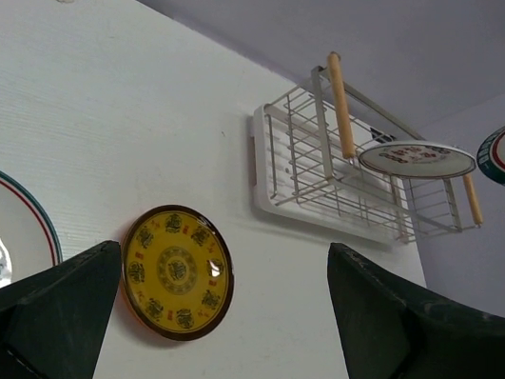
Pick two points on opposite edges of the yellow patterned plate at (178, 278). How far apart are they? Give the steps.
Physical size ≈ 15.0 cm
Opposite edges: (178, 206), (178, 340)
Size in the image = 340 - 206 = 134 px
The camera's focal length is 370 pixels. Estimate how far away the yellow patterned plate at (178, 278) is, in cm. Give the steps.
Distance from the camera = focal length * physical size / size in the image = 370 * 15.0 / 134 = 41.4 cm
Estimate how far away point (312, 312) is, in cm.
57.8
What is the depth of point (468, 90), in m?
0.83
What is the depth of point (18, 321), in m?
0.08
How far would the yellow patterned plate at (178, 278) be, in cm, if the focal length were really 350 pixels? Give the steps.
Distance from the camera = focal length * physical size / size in the image = 350 * 15.0 / 134 = 39.2 cm
